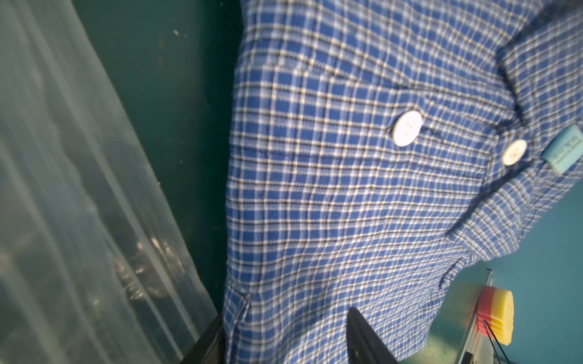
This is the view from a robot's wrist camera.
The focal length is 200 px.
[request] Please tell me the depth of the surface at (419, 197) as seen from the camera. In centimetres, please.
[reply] 10.6
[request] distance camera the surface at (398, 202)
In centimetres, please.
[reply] 10.0
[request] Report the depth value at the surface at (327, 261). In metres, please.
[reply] 0.091
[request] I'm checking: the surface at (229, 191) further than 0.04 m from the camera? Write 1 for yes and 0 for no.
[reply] 1
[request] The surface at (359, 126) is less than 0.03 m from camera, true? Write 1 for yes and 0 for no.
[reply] 0
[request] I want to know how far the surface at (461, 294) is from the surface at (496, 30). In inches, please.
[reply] 14.8
